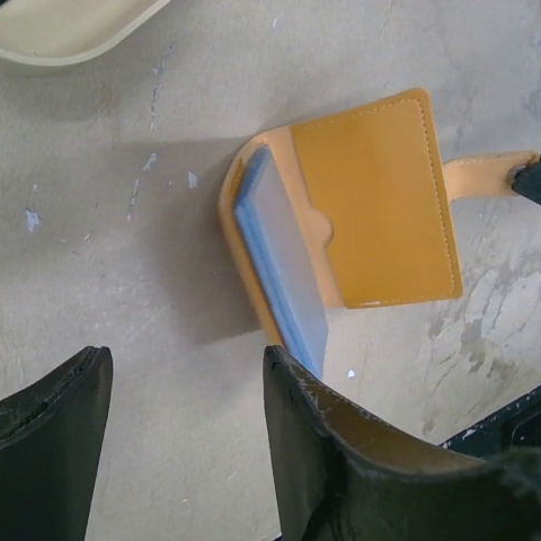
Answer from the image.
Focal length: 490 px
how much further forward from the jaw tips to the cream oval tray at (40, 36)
3.9 inches.
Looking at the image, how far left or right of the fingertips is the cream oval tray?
Left 2.1 inches.
